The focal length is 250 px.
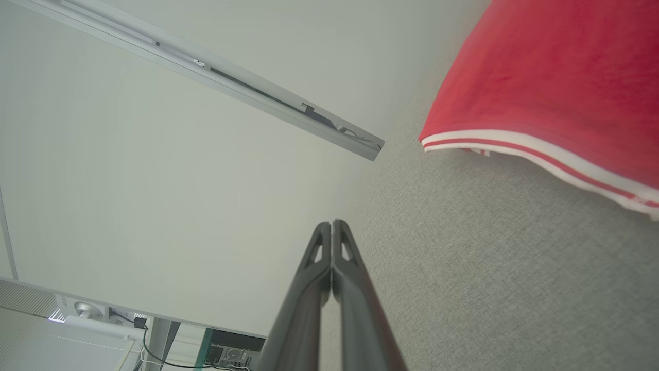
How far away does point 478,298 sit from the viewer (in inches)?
7.03

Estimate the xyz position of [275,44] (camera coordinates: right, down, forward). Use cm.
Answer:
(-12.7, -38.2, 59.5)

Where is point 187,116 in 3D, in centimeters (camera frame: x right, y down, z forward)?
(-37.5, -23.8, 66.7)

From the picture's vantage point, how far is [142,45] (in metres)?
0.576

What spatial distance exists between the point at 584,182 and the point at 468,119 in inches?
3.42

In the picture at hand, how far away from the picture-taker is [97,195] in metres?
0.759

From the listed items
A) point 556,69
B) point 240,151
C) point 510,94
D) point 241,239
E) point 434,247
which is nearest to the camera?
point 556,69

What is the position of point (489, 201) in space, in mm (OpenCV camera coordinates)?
(126, -3, 196)

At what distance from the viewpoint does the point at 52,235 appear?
813 mm

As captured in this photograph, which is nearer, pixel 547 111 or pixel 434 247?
pixel 547 111

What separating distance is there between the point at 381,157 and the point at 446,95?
206mm

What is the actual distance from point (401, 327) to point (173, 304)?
1.062 metres

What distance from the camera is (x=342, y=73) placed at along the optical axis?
635 millimetres

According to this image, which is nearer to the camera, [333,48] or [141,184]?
[333,48]

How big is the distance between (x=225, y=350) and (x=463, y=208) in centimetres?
169.7

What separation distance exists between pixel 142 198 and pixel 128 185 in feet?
0.170

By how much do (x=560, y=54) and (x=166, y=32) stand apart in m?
0.734

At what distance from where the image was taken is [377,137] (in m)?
0.723

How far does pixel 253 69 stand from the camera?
24.43 inches

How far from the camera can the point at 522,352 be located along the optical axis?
0.144 m

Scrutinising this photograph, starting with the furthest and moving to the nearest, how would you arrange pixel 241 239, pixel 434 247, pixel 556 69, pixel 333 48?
pixel 241 239
pixel 333 48
pixel 434 247
pixel 556 69

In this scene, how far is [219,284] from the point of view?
0.958 m

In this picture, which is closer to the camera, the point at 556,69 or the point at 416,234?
the point at 556,69
